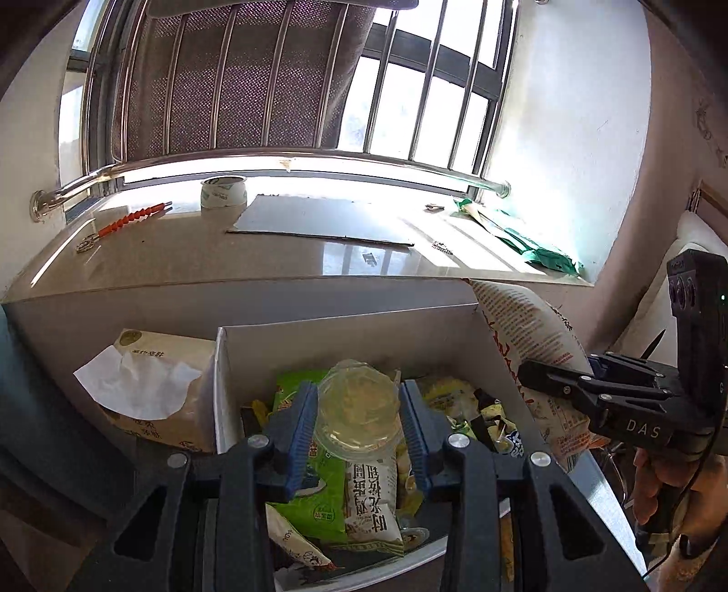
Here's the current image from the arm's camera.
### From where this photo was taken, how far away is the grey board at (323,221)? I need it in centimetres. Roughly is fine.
roughly 43 centimetres

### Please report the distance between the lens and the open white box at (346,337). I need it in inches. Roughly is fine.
roughly 10 inches

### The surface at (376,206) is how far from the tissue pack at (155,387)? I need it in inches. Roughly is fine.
roughly 21 inches

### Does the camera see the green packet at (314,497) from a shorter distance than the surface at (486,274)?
yes

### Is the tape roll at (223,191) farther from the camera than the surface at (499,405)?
yes

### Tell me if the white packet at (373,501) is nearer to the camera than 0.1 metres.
no

